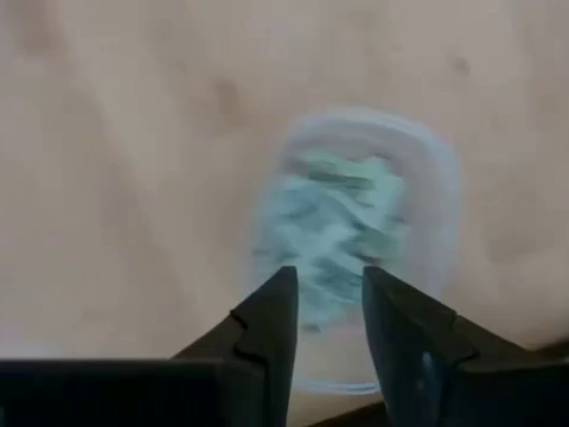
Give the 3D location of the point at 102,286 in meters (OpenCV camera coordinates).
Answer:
(-0.117, 0.047, 0.246)

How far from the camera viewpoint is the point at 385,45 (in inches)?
8.42

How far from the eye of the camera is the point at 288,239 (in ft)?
0.775

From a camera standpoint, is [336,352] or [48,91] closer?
[48,91]

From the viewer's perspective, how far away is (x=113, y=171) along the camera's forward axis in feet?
0.754

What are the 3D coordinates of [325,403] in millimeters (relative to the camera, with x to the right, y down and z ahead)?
(28, 130, 260)

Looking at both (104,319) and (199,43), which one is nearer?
(199,43)

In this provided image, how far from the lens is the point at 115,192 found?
0.233 m

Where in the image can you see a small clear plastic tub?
[432,166]

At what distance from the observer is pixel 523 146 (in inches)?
8.91

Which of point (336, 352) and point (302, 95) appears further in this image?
point (336, 352)

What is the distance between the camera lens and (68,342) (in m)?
0.255

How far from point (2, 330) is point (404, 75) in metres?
0.301

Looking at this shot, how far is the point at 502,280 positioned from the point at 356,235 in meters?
0.103

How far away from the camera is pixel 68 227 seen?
23.7 centimetres

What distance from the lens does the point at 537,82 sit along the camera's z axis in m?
0.218

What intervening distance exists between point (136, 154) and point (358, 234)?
0.141 metres

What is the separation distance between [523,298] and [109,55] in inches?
11.64
